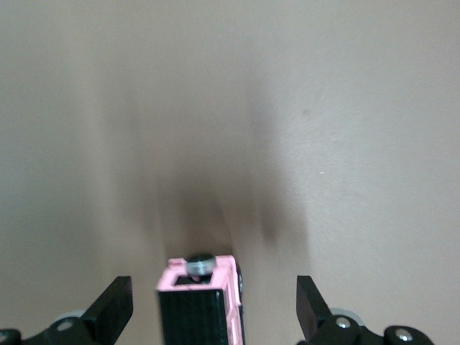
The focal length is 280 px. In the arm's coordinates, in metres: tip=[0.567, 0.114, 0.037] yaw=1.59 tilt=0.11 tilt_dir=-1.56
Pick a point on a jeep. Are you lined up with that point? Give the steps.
Jeep: pixel (202, 308)
Going straight down, the gripper lands at: (214, 280)
Offset right in the image: about -0.003 m
Offset up in the image: about -0.008 m
Image right, in the arm's axes = (cos(yaw), sin(yaw)) = (cos(1.59), sin(1.59)) = (-0.019, 1.000)
Image up, in the arm's axes = (-sin(yaw), cos(yaw)) = (-1.000, -0.019)
Move = offset right * image right + offset up * image up = -0.003 * (-0.019, 1.000) + (-0.008) * (-1.000, -0.019) = (0.008, -0.003) m
Goal = tip + move = (0.567, 0.114) + (0.008, -0.003) = (0.575, 0.111) m
Distance to move = sqrt(0.008^2 + (-0.003)^2) = 0.009 m
Lined up (within 0.02 m)? 0.009 < 0.02, so yes
